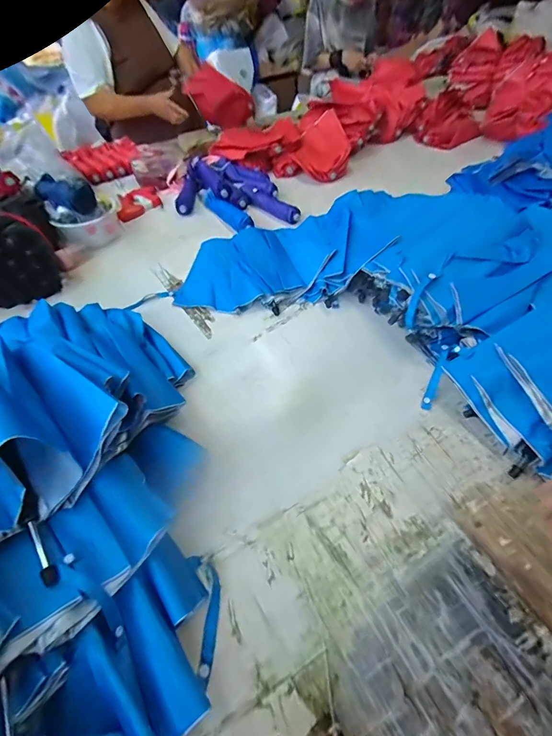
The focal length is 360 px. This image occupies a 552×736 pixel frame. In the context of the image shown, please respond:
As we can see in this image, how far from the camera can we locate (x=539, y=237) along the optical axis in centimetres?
70.8

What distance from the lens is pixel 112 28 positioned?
1.337m

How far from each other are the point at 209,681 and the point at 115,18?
6.507 feet

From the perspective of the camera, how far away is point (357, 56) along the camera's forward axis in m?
1.960

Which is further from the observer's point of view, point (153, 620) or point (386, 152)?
point (386, 152)

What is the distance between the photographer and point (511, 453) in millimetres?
578

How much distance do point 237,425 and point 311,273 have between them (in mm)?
430

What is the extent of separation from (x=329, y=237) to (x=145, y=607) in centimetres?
82.2

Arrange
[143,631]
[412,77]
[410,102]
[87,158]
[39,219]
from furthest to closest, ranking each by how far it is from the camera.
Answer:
[412,77]
[410,102]
[87,158]
[39,219]
[143,631]

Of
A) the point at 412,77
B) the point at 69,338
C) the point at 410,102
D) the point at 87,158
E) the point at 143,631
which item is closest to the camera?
the point at 143,631

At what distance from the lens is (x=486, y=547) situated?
0.500m

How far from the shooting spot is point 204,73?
4.547ft

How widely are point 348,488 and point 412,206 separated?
0.693 m

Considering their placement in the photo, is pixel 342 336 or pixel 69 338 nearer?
pixel 69 338

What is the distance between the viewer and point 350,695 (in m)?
0.409

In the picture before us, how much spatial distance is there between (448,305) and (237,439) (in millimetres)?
449

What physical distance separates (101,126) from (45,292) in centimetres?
118.0

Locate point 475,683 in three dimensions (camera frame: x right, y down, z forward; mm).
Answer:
(228, 361, 410)

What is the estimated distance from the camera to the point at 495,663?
0.423 metres

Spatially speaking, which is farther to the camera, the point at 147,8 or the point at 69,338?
the point at 147,8

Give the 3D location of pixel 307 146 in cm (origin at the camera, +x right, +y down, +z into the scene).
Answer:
(11.7, -82.4, 133.2)

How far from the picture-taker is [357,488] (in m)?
0.560

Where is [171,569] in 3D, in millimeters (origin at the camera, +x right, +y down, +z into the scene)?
(-135, 262, 465)
